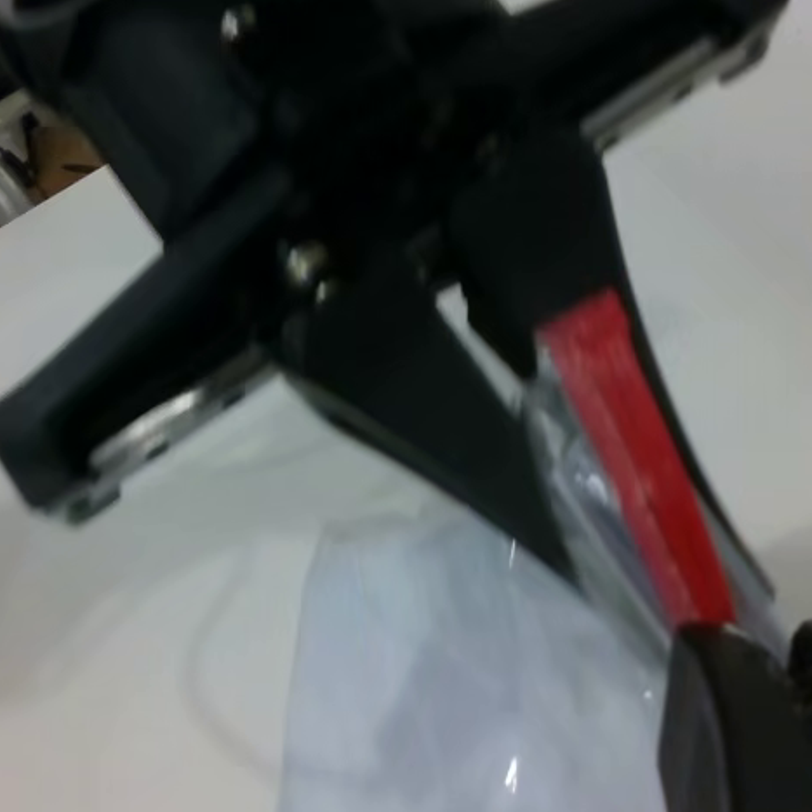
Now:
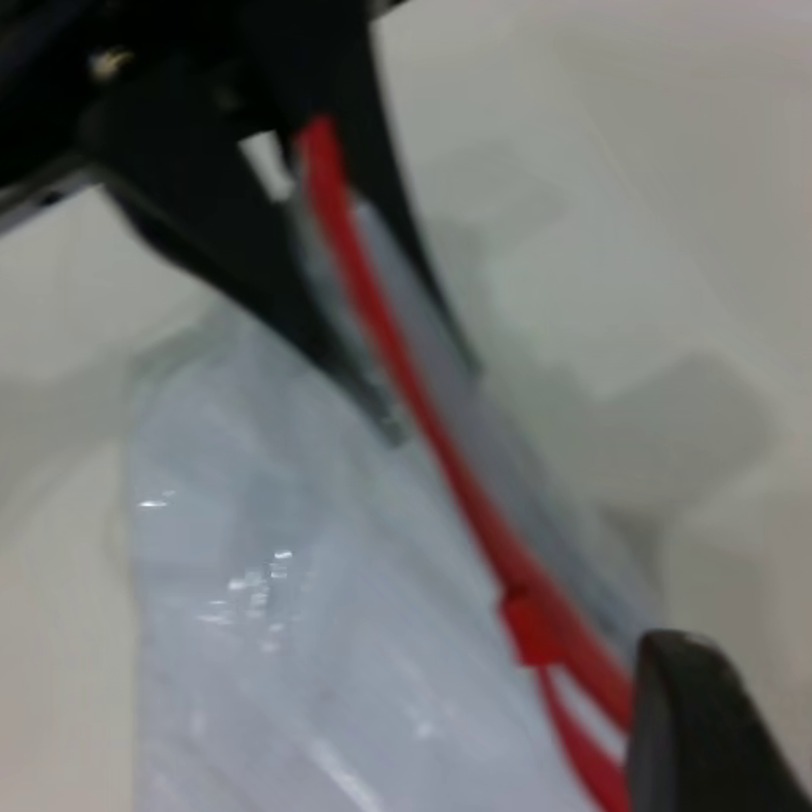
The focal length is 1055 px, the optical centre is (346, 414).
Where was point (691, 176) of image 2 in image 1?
[794, 274]
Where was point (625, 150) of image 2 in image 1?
[718, 244]
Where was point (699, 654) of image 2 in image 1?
on the gripper
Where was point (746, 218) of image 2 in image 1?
out of view
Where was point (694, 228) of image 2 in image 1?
[802, 331]
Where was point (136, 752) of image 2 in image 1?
out of view
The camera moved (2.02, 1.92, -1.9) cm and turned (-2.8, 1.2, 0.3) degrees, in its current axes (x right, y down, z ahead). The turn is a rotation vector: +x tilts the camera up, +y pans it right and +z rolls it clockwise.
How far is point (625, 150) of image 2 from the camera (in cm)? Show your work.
In image 1: (718, 244)
Lens distortion: small
With the camera's turn undone = (718, 244) rotated by (2.8, -1.2, -0.3) degrees = (696, 190)
Disparity in x = 696 - 625 = 71 px
Pixels from centre = 696 - 346 = 350 px
Depth = (focal length × move right - pixels from centre × move ahead) / disparity = (1055 × 2.02 - 350 × (-1.9)) / 71 = (2131.1 - (-665)) / 71 = 2796.1 / 71 = 39.4 cm
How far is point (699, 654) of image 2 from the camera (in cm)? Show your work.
In image 1: it moves with the camera, so can't triangulate
Estimated depth ≈ 11.6 cm
